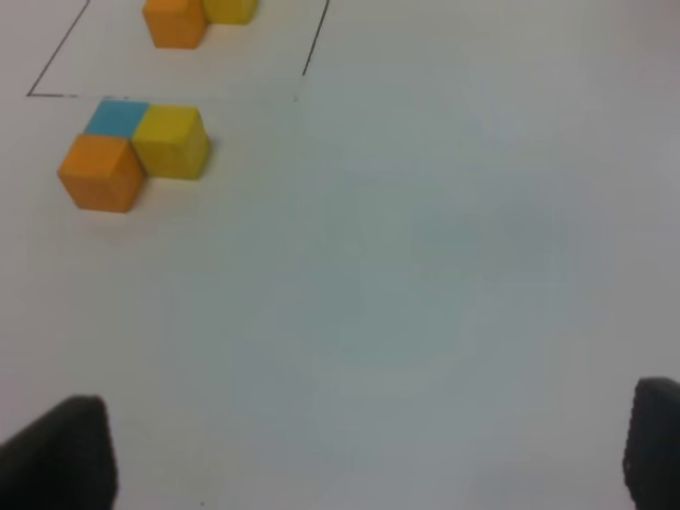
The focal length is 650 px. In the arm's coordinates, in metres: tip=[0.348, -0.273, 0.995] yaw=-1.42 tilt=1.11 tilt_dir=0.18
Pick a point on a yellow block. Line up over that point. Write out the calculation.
Yellow block: pixel (171, 141)
Where the gripper would land: below the picture
Error right in the picture: about -0.122 m
Error up in the picture: about 0.310 m
Picture right, in the arm's axes = (cos(yaw), sin(yaw)) = (cos(-1.42), sin(-1.42)) = (0.150, -0.989)
Picture up, in the arm's axes = (-sin(yaw), cos(yaw)) = (0.989, 0.150)
Move = error right * picture right + error up * picture up = -0.122 * (0.150, -0.989) + 0.310 * (0.989, 0.150) = (0.288, 0.167) m
Target = tip + move = (0.348, -0.273) + (0.288, 0.167) = (0.636, -0.106) m
Distance to move = sqrt(0.288^2 + 0.167^2) = 0.333 m
Lined up already (within 0.02 m)? 0.333 >= 0.02, so no
